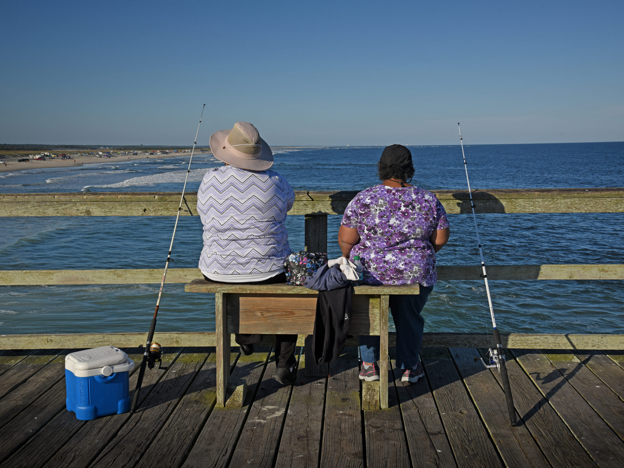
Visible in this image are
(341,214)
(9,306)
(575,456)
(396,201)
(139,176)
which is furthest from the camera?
(139,176)

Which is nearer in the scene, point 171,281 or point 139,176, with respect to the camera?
point 171,281

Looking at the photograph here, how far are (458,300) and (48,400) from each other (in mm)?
6046

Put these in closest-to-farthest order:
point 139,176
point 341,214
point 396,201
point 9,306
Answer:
point 396,201 < point 341,214 < point 9,306 < point 139,176

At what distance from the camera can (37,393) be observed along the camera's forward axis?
9.19 ft

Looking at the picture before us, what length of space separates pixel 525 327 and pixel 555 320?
649mm

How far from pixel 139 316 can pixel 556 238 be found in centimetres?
1219

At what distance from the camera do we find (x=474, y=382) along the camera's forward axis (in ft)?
9.61

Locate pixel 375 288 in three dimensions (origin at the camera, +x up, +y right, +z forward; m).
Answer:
(-0.27, 0.32, 2.54)

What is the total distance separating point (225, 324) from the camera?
2.66 m

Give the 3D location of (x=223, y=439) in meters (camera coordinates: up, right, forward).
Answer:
(-0.95, -0.41, 2.33)

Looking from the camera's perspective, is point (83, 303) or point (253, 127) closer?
point (253, 127)

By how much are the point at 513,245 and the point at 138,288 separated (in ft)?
31.9

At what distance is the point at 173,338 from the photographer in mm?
3252

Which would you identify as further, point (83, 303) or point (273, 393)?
point (83, 303)

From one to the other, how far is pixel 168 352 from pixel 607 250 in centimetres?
1252

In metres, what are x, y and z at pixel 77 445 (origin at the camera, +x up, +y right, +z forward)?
(-0.95, -1.06, 2.28)

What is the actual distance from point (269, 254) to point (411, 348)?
0.97m

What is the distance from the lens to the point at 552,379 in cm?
293

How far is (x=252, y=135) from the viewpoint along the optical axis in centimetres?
265

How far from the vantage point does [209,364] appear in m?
3.20

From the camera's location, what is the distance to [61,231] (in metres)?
13.5

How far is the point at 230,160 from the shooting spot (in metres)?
2.63
